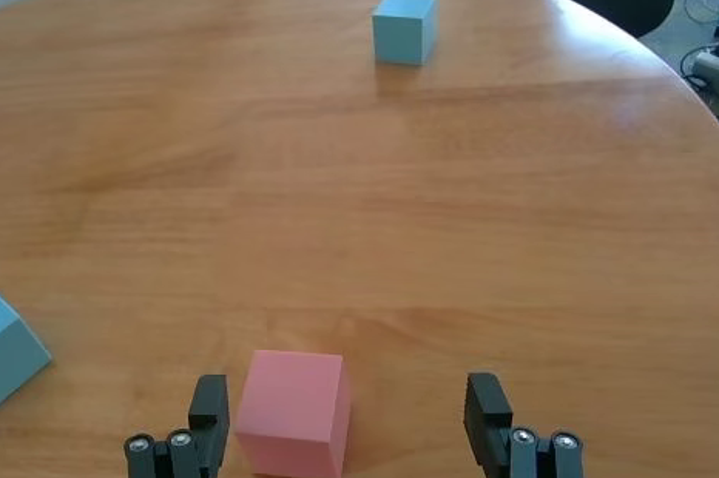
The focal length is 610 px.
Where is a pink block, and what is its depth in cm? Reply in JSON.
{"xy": [293, 414], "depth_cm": 18.3}
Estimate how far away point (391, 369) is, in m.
0.225
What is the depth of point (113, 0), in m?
0.487
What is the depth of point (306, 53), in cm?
38.9
